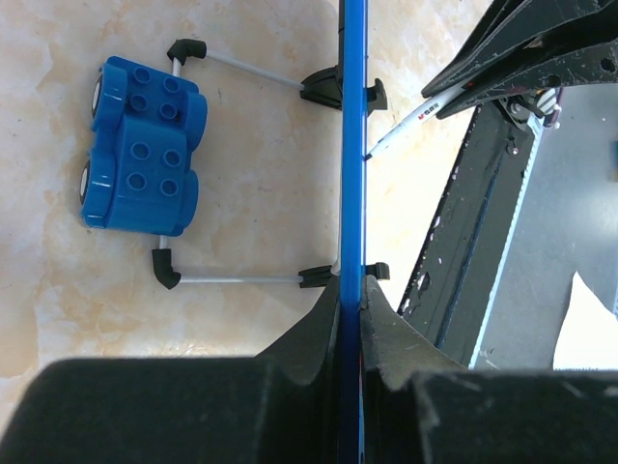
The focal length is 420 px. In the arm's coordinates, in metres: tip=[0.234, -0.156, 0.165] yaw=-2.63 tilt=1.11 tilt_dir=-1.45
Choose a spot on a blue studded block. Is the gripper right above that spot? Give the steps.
Blue studded block: pixel (151, 110)
Spot straight below the gripper: (208, 282)
Error right in the picture ~ -0.045 m
Error up in the picture ~ 0.096 m
Picture right, in the arm's axes = (cos(yaw), sin(yaw)) = (cos(-2.63), sin(-2.63)) = (-0.872, -0.490)
Picture up, in the arm's axes = (-sin(yaw), cos(yaw)) = (0.490, -0.872)
Move = error right * picture right + error up * picture up = -0.045 * (-0.872, -0.490) + 0.096 * (0.490, -0.872) = (0.086, -0.062) m
Target = tip + move = (0.234, -0.156) + (0.086, -0.062) = (0.320, -0.218) m
Length of the move = sqrt(0.086**2 + (-0.062)**2) = 0.106 m
Lined up (within 0.02 m)? 0.106 >= 0.02, so no
